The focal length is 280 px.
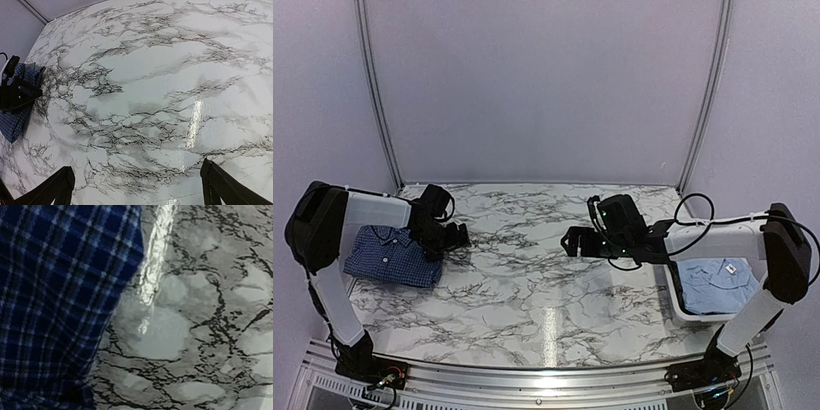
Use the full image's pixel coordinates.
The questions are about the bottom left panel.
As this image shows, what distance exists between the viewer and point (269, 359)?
115 mm

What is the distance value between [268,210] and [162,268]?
53 mm

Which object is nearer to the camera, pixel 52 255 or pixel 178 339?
pixel 52 255

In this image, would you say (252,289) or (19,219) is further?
(252,289)

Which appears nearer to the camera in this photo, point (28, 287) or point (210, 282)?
point (28, 287)

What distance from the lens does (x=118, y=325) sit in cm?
10.4

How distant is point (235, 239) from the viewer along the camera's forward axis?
4.05 inches

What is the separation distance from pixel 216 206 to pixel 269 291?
0.142 feet

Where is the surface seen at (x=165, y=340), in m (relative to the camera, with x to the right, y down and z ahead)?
(0.011, 0.013, 0.107)

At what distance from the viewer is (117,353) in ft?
0.345

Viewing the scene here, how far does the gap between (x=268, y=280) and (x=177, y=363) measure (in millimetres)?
52

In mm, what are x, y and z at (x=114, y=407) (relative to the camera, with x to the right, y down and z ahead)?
(-10, 41, 109)

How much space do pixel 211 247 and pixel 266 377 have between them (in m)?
0.067

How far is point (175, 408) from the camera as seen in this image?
11.3 cm

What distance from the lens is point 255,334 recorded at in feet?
0.366

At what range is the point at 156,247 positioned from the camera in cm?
10.0

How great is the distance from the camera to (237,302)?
0.108m

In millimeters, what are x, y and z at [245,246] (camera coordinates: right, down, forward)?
(44, -25, 104)

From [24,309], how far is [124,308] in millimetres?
39

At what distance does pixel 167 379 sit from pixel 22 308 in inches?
2.49

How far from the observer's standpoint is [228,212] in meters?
0.101
